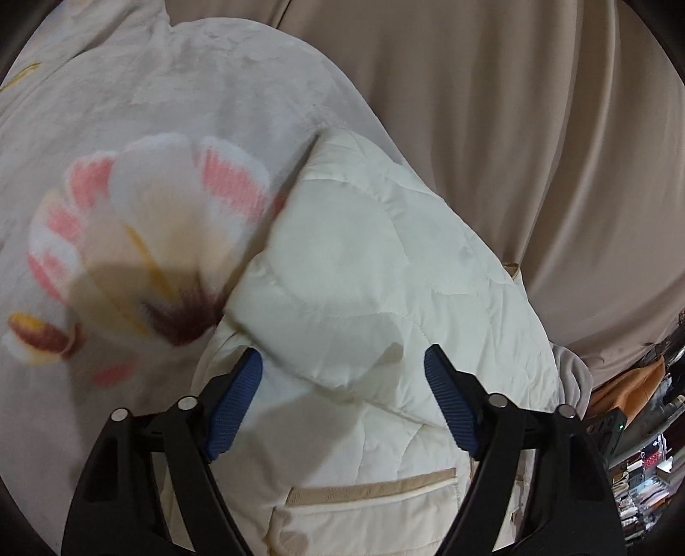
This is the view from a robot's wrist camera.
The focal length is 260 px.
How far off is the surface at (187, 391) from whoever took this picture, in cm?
10.6 cm
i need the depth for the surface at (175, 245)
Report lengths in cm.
13.0 cm
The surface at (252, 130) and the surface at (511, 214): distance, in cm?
37.2 cm
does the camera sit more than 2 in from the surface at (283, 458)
yep
